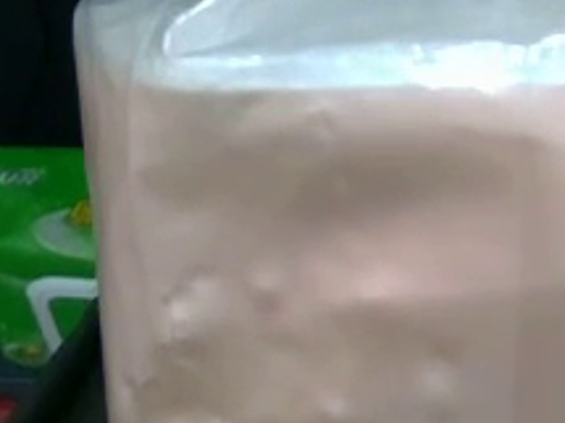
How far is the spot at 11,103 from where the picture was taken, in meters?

0.595 m.

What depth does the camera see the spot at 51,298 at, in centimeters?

37.2 cm.

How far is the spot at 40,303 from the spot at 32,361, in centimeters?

6.6 cm.

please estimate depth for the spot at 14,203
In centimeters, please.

37.6 cm.

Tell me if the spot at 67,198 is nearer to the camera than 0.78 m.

Yes.

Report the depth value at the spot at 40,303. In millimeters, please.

373 mm.

